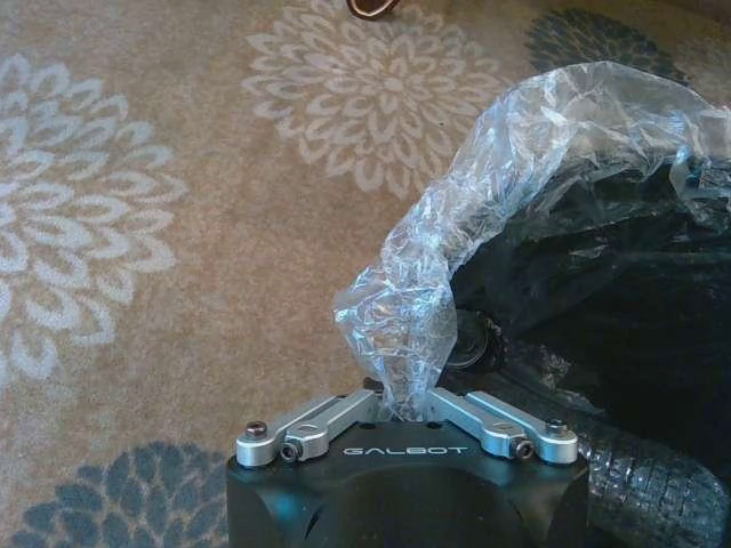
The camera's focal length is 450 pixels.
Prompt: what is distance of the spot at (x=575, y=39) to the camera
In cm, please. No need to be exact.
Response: 89 cm

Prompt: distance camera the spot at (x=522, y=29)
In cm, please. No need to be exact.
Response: 87 cm

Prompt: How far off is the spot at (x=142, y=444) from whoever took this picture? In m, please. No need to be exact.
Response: 0.41 m

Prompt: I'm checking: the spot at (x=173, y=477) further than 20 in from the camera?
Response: nope

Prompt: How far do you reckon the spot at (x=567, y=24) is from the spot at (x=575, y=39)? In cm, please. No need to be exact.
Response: 4 cm

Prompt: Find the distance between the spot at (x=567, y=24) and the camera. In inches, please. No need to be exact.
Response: 36 in

